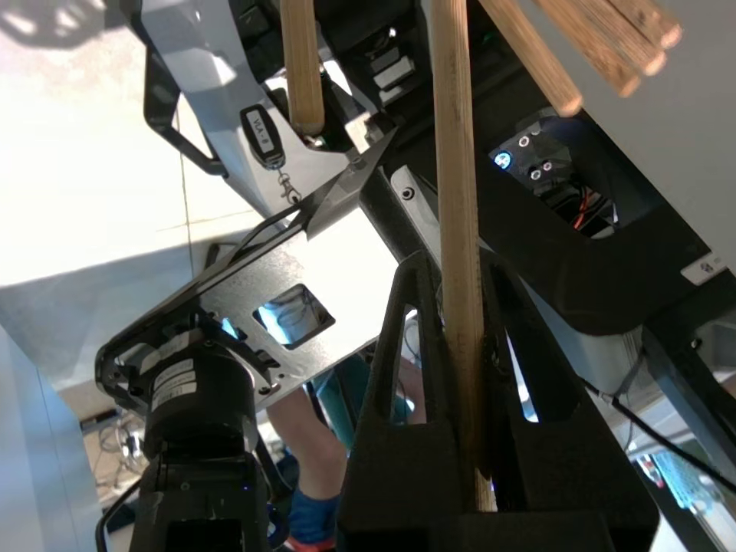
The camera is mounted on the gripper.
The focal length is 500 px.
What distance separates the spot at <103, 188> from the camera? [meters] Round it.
About 0.94 m.

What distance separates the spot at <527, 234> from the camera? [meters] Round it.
About 0.28 m.

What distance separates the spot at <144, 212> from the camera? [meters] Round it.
About 1.04 m.

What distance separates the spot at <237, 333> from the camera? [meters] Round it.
About 0.46 m.

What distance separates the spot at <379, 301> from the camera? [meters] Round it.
About 0.46 m.

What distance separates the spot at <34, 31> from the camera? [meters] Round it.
About 0.68 m.

